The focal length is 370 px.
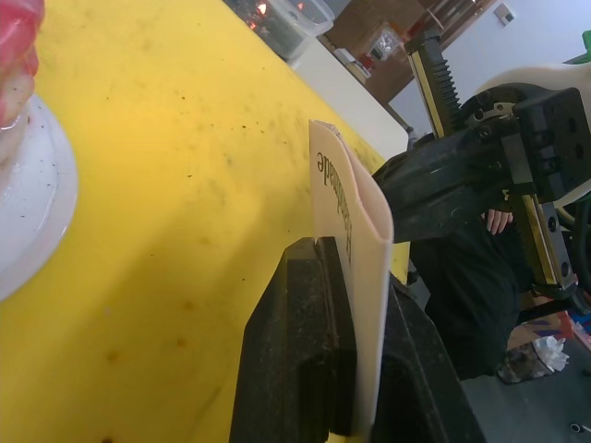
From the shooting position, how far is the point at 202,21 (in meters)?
0.279

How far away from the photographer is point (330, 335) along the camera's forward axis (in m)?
0.061

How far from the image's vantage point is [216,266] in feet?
0.507

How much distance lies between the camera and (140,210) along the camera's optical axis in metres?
0.146

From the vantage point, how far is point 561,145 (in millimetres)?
132

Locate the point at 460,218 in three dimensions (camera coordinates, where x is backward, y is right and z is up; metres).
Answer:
(-0.146, 0.065, 0.002)

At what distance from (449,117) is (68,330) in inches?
6.50

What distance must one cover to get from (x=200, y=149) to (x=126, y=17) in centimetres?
10.2

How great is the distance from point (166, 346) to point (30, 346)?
3.8 centimetres

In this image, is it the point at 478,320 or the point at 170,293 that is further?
the point at 478,320

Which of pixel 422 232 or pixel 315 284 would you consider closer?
pixel 315 284

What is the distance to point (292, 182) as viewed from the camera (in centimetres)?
23.2

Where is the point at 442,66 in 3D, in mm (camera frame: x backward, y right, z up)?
(-159, 64, 68)

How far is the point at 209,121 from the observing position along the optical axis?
0.696 feet

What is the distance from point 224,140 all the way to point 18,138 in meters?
0.117

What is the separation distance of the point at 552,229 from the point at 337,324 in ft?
0.408

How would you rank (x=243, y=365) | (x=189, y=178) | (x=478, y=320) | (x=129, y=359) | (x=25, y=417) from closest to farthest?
1. (x=243, y=365)
2. (x=25, y=417)
3. (x=129, y=359)
4. (x=189, y=178)
5. (x=478, y=320)

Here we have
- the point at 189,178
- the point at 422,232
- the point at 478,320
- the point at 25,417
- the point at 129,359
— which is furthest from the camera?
the point at 478,320

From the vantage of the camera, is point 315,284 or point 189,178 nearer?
point 315,284

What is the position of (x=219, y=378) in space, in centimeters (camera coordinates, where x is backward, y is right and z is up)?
(-12.5, -2.7, -5.4)

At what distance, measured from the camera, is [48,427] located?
89 mm

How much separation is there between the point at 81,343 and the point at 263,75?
25.0 centimetres

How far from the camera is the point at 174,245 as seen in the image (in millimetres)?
146
